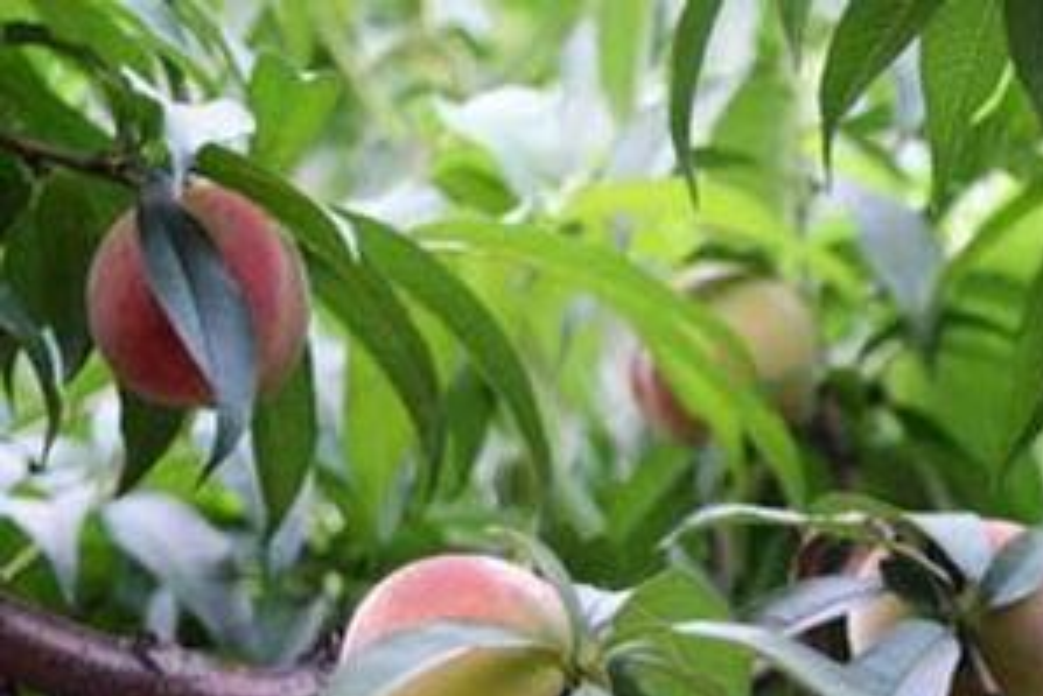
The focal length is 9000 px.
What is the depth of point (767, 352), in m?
3.04
